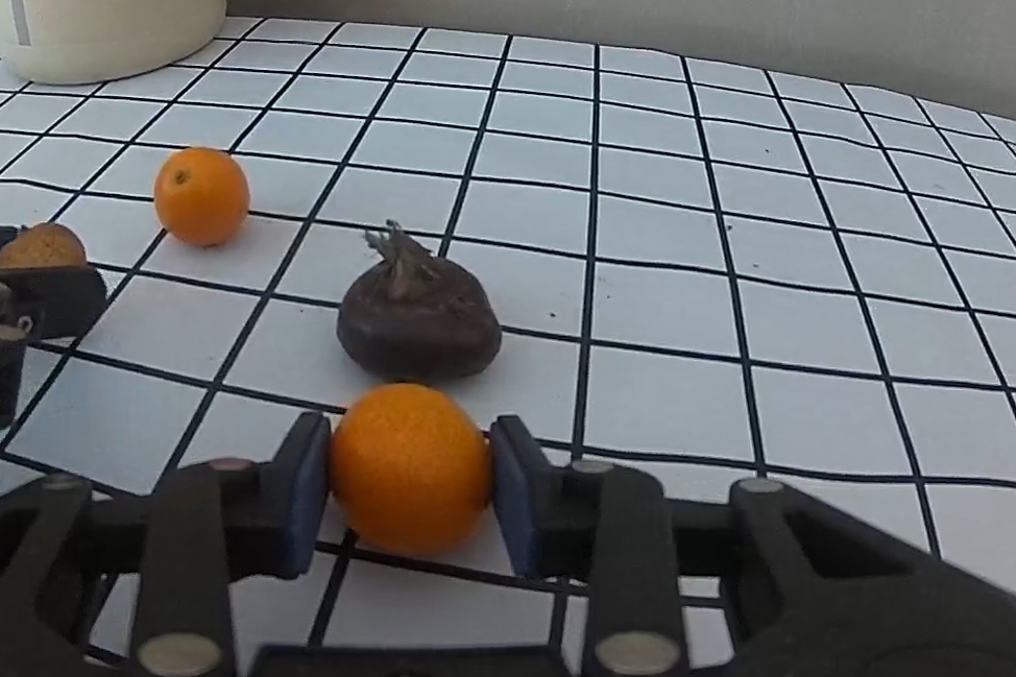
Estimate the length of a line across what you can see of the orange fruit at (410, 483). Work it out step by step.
True size: about 3.1 cm
Endpoints: (410, 383), (410, 557)
Apparent size = 557 - 383 = 174 px
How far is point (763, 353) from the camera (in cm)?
21.2
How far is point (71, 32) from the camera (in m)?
0.342
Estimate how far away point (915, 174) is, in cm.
30.3
